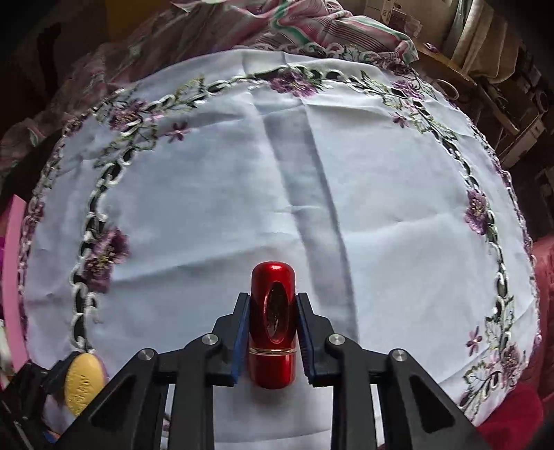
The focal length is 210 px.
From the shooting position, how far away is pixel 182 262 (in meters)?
0.142

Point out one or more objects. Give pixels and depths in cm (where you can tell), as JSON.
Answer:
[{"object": "red case", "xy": [273, 332], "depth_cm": 10.0}, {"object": "yellow block", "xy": [83, 384]}]

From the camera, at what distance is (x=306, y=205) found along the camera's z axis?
15.8 cm

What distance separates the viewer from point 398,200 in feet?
0.530

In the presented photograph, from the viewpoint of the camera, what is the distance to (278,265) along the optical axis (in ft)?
0.369

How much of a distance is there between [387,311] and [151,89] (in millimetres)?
393

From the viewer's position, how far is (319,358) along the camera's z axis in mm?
72

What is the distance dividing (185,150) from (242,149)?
0.188 feet

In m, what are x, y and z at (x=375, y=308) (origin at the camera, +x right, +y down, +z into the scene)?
(0.072, 0.047, 0.131)

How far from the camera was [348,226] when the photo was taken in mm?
152

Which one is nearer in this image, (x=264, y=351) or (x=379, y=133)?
(x=264, y=351)

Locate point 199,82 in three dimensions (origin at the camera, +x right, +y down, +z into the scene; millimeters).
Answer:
(-99, -217, 217)

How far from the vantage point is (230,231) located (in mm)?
150

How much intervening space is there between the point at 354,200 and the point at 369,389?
0.140 meters

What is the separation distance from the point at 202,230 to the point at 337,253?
0.098 meters

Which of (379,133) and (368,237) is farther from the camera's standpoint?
(379,133)

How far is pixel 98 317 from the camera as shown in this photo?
0.124 meters
